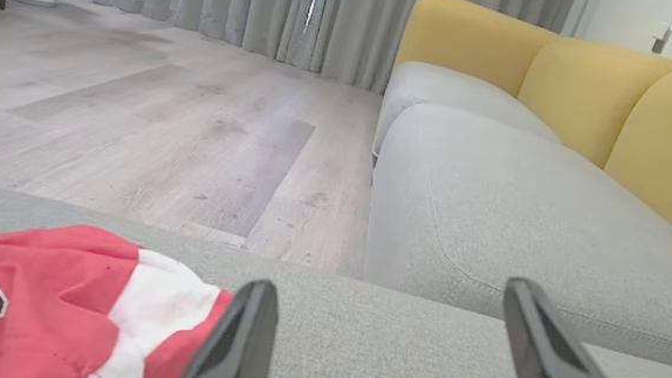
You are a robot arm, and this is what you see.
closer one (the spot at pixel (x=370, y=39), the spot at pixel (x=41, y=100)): the spot at pixel (x=41, y=100)
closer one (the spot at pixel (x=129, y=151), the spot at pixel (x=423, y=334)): the spot at pixel (x=423, y=334)
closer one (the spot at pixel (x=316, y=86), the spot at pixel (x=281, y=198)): the spot at pixel (x=281, y=198)
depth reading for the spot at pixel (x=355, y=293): 0.41 metres
